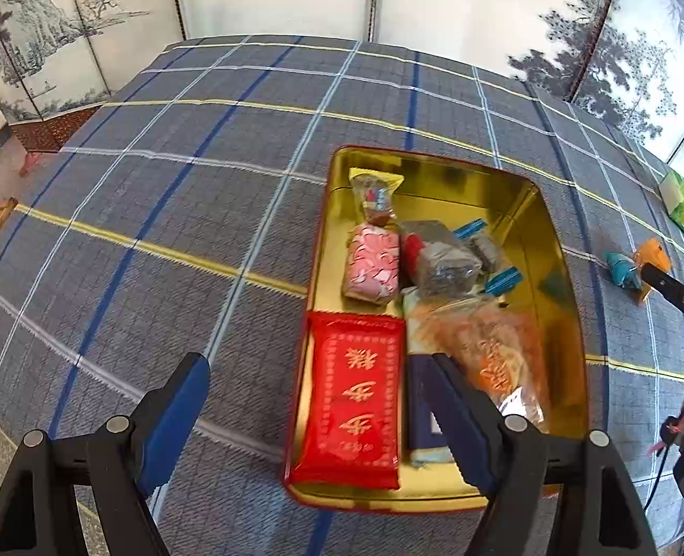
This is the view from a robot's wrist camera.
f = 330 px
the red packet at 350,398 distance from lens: 17.9 cm
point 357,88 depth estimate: 37.2 cm
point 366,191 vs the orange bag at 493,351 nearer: the orange bag at 493,351
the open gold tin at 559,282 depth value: 19.8 cm
